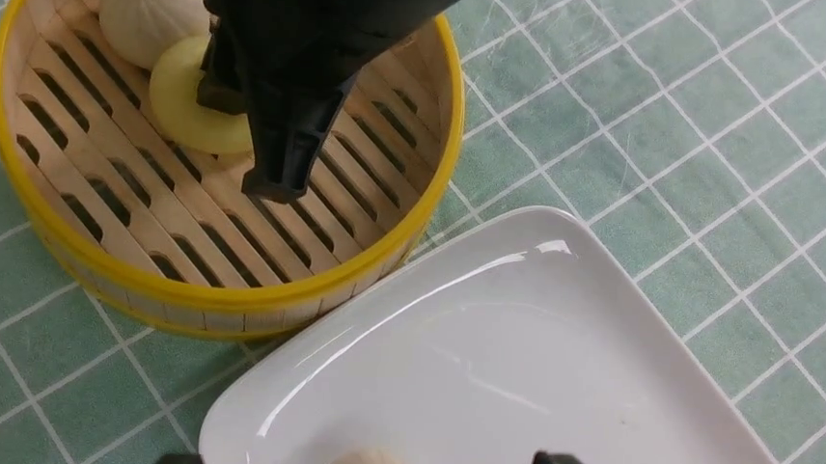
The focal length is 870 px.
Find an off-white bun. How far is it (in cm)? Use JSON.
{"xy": [151, 11], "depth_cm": 42.1}
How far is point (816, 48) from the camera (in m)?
0.53
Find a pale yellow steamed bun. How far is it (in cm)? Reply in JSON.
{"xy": [187, 108], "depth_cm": 41.6}
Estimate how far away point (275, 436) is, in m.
0.41
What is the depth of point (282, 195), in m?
0.35
